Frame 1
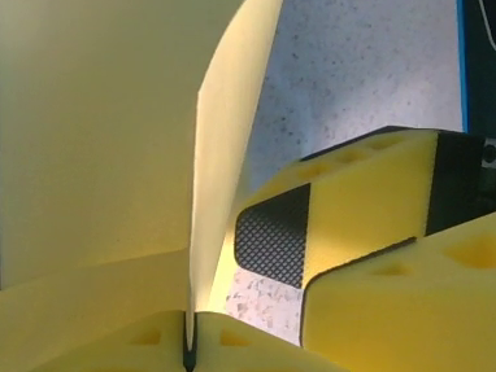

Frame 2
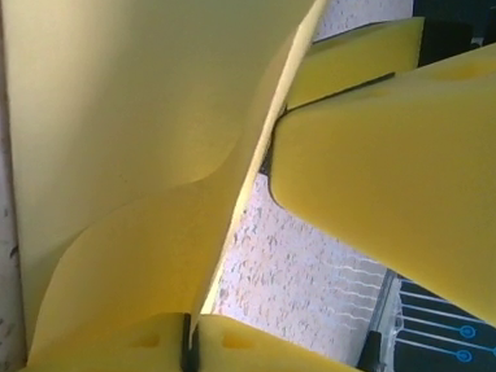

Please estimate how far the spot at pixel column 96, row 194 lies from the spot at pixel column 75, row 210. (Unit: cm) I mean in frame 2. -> 0.4 cm
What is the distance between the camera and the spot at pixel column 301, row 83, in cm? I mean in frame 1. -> 20.4 cm
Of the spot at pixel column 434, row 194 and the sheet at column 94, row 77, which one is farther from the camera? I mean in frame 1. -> The spot at pixel column 434, row 194
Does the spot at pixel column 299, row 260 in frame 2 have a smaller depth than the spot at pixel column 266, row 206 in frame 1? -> No
